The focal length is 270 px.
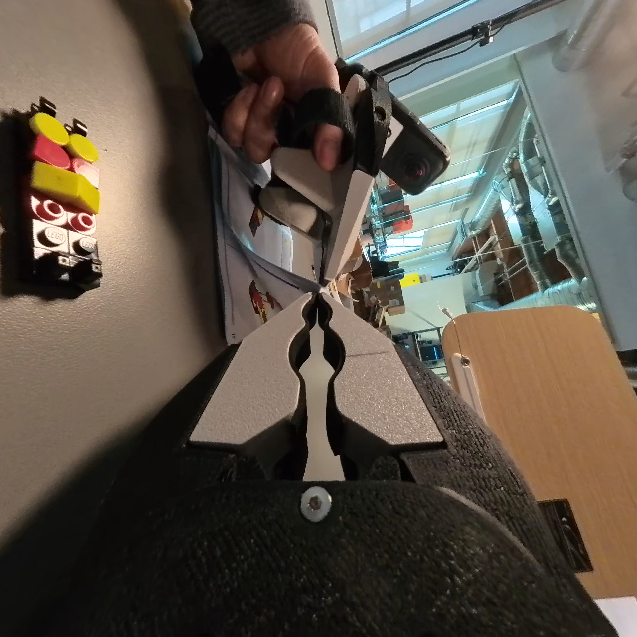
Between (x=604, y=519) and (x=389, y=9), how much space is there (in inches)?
149.18

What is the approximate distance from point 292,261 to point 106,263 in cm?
16.8

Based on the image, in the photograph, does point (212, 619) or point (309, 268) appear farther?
point (309, 268)

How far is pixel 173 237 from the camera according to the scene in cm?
12.6

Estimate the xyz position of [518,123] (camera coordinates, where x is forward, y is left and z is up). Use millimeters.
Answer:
(3730, -2794, 2725)

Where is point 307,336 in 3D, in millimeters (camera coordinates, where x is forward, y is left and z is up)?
(107, 5, -7)

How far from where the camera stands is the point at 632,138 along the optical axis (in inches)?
78.37

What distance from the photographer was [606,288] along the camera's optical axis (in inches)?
86.94

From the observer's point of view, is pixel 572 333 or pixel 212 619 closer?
pixel 212 619

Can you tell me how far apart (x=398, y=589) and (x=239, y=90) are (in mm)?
233

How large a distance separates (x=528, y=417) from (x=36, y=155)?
0.488 metres

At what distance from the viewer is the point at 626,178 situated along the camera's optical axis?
2.223 meters

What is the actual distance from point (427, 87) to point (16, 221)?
145.61 inches

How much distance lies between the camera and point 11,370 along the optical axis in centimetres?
6.7

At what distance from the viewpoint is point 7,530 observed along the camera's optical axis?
61mm

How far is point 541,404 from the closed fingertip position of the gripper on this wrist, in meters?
0.389

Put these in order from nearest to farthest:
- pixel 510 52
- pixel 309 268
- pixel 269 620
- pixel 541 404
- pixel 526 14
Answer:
pixel 269 620 < pixel 309 268 < pixel 541 404 < pixel 526 14 < pixel 510 52

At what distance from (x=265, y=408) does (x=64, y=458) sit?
5.7 centimetres

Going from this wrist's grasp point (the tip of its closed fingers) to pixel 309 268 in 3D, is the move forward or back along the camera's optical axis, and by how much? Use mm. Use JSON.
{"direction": "forward", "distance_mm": 173}

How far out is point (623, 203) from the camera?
221.6 cm

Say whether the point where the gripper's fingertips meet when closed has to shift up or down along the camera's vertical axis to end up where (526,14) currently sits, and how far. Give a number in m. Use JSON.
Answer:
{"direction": "up", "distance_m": 0.684}

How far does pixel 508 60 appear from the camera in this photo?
8.898 ft

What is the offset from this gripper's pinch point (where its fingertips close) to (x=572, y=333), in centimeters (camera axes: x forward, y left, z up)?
(24.0, -37.4, -3.5)

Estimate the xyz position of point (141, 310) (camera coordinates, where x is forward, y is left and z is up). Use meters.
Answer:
(0.103, 0.069, 0.003)

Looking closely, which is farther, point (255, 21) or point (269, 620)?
point (255, 21)

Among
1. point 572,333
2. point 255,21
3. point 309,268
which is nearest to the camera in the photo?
point 255,21

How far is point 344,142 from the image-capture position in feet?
0.513
